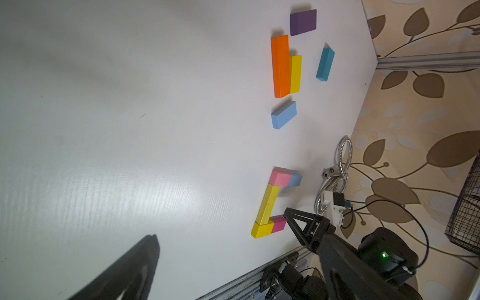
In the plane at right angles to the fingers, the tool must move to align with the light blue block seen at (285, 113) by 89 millimetres to the right and 1 millimetre up.
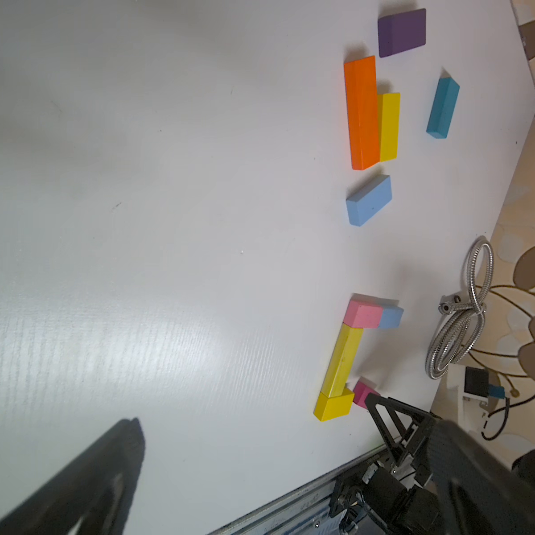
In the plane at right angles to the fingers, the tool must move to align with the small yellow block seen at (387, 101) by 99 millimetres to the right and 91 millimetres up.
